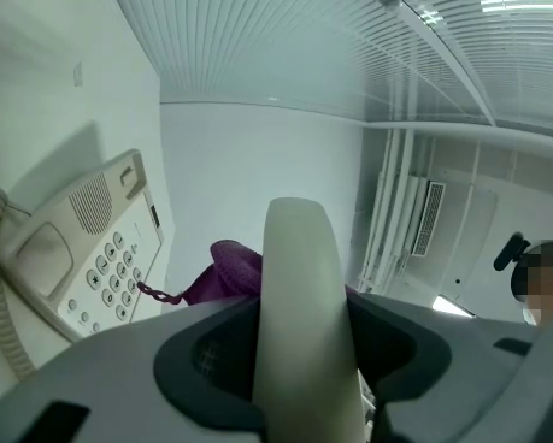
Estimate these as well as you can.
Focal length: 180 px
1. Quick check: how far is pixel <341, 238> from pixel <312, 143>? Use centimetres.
124.4
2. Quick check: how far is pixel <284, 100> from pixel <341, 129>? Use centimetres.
72.9
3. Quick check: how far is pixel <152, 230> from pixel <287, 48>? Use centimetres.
58.0
